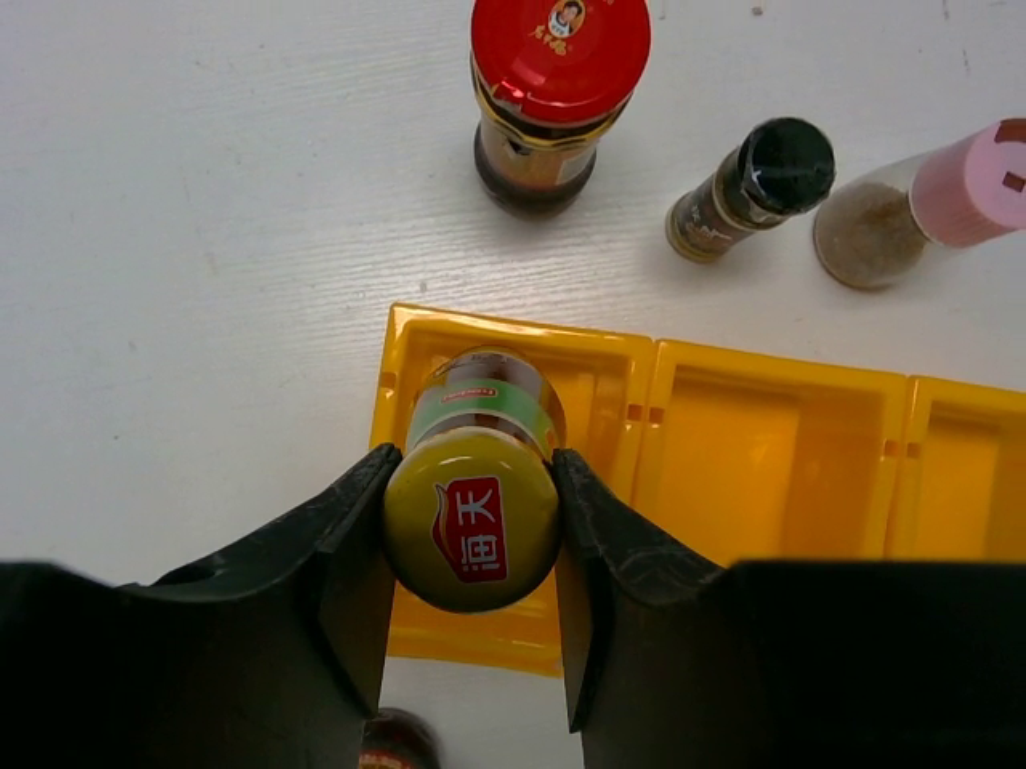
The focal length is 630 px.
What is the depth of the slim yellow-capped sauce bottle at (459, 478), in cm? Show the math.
True span ~ 2.8 cm
Edge pixels: (393, 475), (552, 484)
Apparent span = sqrt((552 - 393)**2 + (484 - 475)**2) = 159 px
Distance = focal length * true span / apparent span = 630 * 2.8 / 159 = 11.1 cm
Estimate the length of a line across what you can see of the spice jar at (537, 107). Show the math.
True span ~ 5.7 cm
Edge pixels: (480, 107), (622, 107)
Apparent span = 622 - 480 = 142 px
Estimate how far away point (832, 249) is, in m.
0.35
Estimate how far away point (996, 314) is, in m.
0.37
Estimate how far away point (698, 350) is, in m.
0.28
